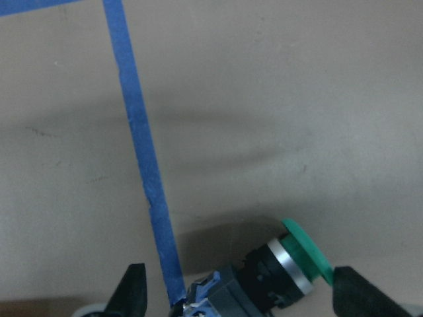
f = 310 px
How far does the green-capped button at (284, 270) sit from the gripper fingertips?
25 millimeters
